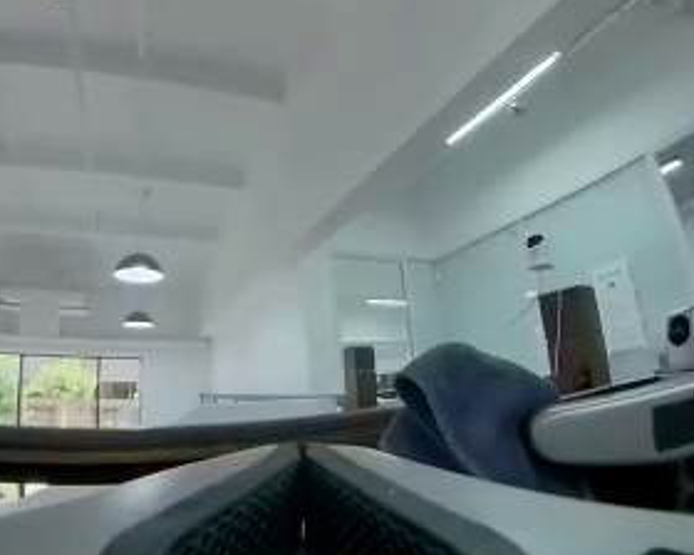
[INFO] real distance pixel [263, 239] to pixel [335, 266]: 0.93 meters
[INFO] pixel [417, 335] camera range: 4.75 meters
[INFO] farther target (pixel [197, 43], pixel [50, 221]): Pixel [50, 221]
[INFO] pixel [263, 234] z distance from camera: 4.41 meters
